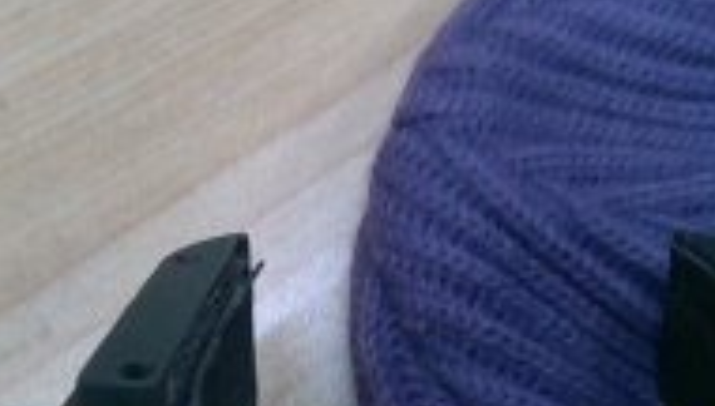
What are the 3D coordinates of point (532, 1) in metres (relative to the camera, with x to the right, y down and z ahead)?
(0.030, -0.034, 0.142)

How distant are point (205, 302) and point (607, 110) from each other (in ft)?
0.25

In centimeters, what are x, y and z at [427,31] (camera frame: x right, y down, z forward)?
(1.3, -3.1, 15.2)

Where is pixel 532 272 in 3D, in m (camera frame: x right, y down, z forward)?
(0.024, 0.010, 0.112)

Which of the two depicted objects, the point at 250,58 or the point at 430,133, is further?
the point at 250,58

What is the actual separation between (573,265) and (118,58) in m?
0.09

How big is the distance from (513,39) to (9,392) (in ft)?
0.33

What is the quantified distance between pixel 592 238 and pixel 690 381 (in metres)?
0.03

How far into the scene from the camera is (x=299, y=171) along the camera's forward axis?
142 millimetres

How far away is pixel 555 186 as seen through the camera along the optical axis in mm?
119

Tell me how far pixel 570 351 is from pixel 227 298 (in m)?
0.04

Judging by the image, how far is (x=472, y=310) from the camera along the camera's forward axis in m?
0.11

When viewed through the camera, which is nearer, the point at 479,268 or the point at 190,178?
the point at 479,268

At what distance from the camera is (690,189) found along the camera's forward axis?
122mm

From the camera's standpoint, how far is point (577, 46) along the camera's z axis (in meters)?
0.14

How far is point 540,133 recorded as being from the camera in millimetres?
129

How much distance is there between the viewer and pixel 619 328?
10.6cm

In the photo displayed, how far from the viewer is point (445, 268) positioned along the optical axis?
115 millimetres

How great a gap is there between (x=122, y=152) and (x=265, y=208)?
0.088ft

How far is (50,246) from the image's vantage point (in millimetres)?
137

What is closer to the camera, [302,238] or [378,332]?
[378,332]
